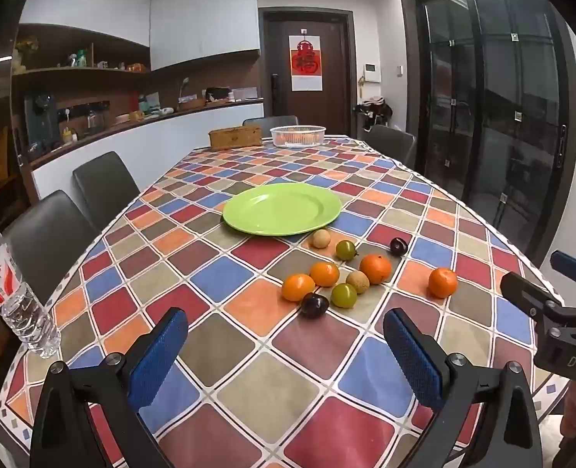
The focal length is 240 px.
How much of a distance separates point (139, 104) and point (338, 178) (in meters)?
2.381

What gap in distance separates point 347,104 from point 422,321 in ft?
8.535

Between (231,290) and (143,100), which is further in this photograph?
(143,100)

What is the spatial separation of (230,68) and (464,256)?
2.404m

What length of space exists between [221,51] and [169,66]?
1.637ft

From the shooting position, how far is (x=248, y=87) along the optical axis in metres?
1.978

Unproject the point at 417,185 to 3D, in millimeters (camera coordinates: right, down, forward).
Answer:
(355, -135, 575)

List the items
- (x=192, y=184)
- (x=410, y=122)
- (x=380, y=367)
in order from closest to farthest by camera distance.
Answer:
1. (x=380, y=367)
2. (x=192, y=184)
3. (x=410, y=122)

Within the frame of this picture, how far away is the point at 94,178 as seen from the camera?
821mm

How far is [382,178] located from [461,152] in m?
1.292

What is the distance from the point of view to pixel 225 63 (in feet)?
5.958

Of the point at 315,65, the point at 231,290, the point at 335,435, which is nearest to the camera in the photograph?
the point at 335,435

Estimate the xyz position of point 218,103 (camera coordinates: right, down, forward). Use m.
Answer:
(-0.633, -1.199, 1.871)

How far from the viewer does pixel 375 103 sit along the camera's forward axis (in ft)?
6.421

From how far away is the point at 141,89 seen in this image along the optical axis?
177.5 centimetres

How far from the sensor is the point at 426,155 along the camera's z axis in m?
1.780

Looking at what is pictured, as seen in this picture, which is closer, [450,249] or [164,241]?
[450,249]

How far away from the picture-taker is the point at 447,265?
295 millimetres

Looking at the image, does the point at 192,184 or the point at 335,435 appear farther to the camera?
the point at 192,184

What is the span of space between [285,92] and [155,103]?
1.373 metres

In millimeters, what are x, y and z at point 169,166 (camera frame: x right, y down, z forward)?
(-1031, -594, 1828)

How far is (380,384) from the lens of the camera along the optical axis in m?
0.167

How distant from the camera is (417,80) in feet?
4.872
